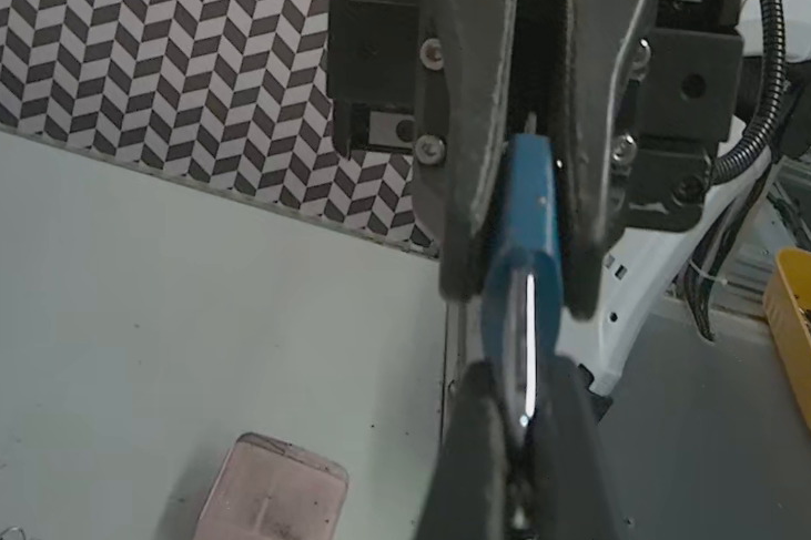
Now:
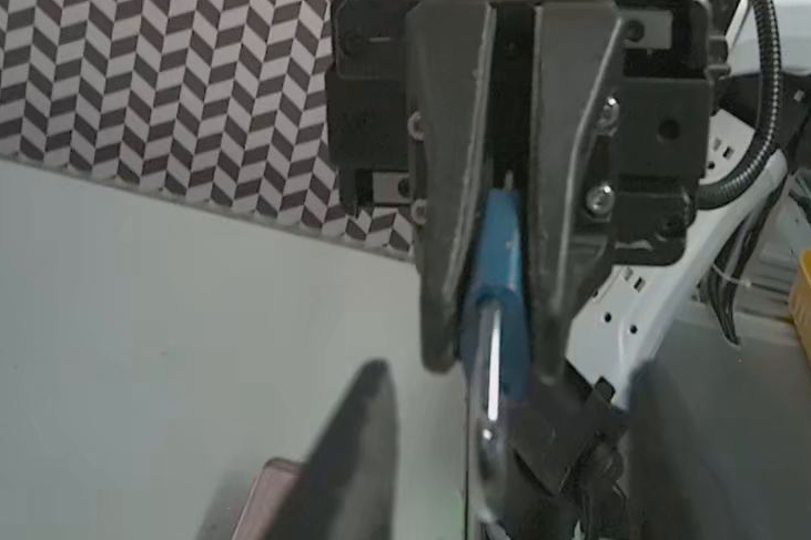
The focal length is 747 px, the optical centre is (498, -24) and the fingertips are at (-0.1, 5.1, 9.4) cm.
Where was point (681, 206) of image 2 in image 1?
[702, 169]
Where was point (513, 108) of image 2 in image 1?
[536, 45]
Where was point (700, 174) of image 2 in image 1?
[721, 138]
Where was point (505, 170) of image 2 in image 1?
[527, 111]
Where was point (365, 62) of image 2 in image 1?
out of view
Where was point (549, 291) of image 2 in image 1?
[591, 216]
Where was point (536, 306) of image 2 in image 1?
[575, 233]
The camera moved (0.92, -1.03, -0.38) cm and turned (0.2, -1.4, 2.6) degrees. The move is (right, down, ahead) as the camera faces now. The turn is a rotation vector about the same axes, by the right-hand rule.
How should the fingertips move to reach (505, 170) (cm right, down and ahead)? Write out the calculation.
Match in image 1: (527, 111)
Lens distortion: small, but non-square pixels can throw off triangulation
Depth ≈ 17.3 cm
Right of the camera ≈ 0.1 cm
Down from the camera ≈ 4.2 cm
From the fingertips = (right, down, depth) − fingertips = (0.1, 4.2, 17.3) − (-0.1, 5.1, 9.4) = (0.2, -0.9, 7.9) cm
Between the fingers? no
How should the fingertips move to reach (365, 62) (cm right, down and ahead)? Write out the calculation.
Match in image 1: out of view, so can't triangulate
Depth ≈ 18.9 cm
Right of the camera = (x − centre x) × depth ÷ focal length = (365 − 498) × 18.9 ÷ 747 = -3.4 cm
Down from the camera = (y − centre y) × depth ÷ focal length = (62 − (-24)) × 18.9 ÷ 747 = 2.2 cm
From the fingertips = (right, down, depth) − fingertips = (-3.4, 2.2, 18.9) − (-0.1, 5.1, 9.4) = (-3.3, -2.9, 9.5) cm
Between the fingers? no
